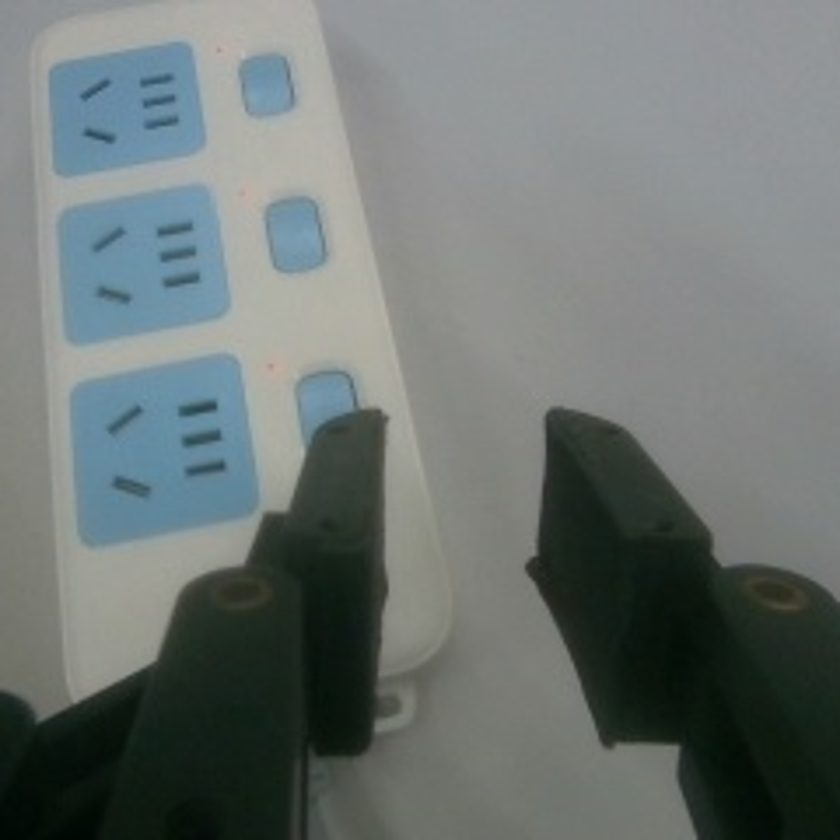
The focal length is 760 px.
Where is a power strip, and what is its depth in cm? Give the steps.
Pixel: (215, 320)
Opposite edges: (51, 380), (393, 355)
Size in pixels = sqrt((393 - 51)**2 + (380 - 355)**2) = 343 px
Real size ~ 6.9 cm
Depth = focal length * real size / size in pixels = 760 * 6.9 / 343 = 15.3 cm
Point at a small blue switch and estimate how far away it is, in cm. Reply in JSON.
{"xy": [292, 218], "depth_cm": 16.4}
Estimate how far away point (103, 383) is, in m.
0.151
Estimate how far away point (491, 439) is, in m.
0.178
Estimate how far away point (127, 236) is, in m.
0.162
